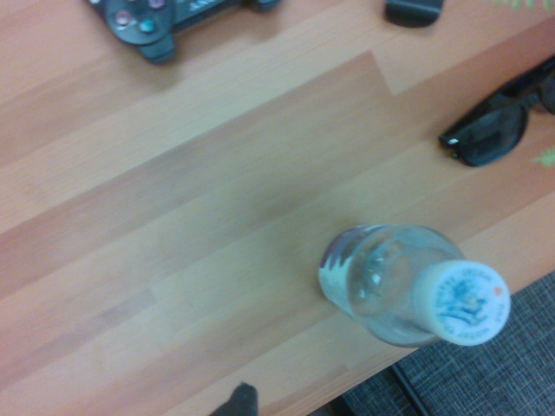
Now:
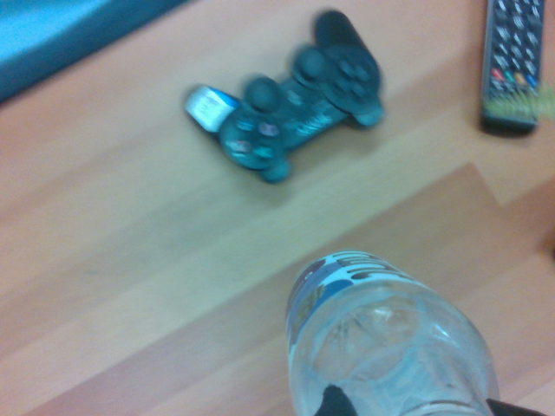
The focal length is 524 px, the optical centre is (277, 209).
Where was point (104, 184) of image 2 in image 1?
out of view
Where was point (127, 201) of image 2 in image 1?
[0, 84]
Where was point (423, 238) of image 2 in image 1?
[313, 131]
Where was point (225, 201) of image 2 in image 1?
[105, 86]
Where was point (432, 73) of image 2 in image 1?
out of view
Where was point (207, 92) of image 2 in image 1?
out of view
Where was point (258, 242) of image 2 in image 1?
[142, 130]
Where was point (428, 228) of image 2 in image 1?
[319, 120]
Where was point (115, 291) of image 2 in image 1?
out of view
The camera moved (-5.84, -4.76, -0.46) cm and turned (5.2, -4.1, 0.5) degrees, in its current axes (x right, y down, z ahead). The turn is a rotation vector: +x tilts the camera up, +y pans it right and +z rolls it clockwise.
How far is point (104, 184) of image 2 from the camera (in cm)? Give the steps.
Match in image 1: out of view, so can't triangulate
Depth: about 41.1 cm
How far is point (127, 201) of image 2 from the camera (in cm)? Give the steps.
Match in image 1: (0, 84)
Lens distortion: small
Without the rotation = (0, 84) rotated by (-5.2, 4.1, -0.5) degrees = (50, 139)
Disparity in x = 50 - 127 = -77 px
Pixels from centre = 50 - 277 = -227 px
Depth = (focal length * move right - pixels from centre * move ahead) / disparity = (524 * (-5.84) - (-227) * (-0.46)) / (-77) = (-3060.16 - 104.42) / (-77) = -3164.58 / (-77) = 41.1 cm
